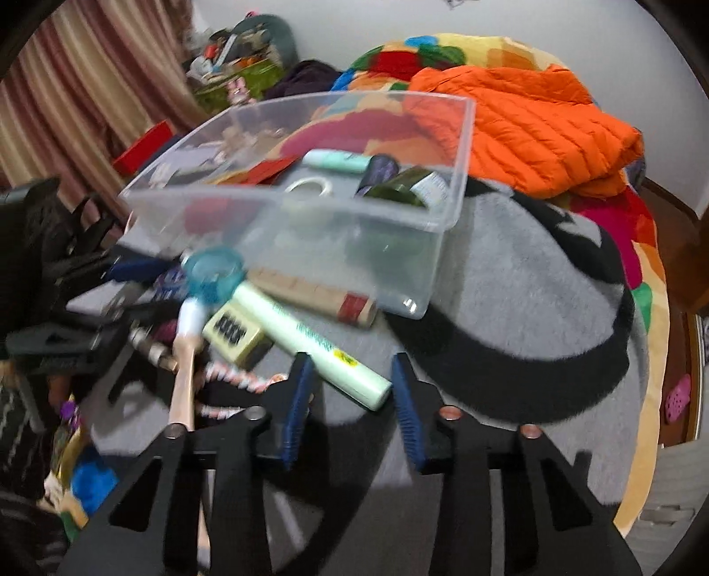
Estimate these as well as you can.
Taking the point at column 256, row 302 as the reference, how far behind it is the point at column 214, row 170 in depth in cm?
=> 10.8cm
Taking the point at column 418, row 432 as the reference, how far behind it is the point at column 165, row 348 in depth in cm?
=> 7.6cm
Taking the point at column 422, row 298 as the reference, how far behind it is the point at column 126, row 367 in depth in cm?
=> 2.2cm
